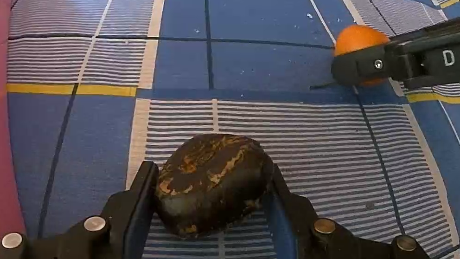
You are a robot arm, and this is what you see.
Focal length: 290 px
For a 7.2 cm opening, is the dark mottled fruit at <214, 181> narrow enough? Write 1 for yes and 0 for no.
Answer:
1
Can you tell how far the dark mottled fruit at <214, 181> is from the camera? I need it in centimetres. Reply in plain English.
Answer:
Measured from the camera, the dark mottled fruit at <214, 181> is 9.3 cm away.
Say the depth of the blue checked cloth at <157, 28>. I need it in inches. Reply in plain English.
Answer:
Along the camera's viewing axis, the blue checked cloth at <157, 28> is 7.6 in out.
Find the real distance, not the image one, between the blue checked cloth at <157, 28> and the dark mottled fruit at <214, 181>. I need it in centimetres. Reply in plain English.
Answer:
A straight line from the blue checked cloth at <157, 28> to the dark mottled fruit at <214, 181> would be 13.1 cm long.
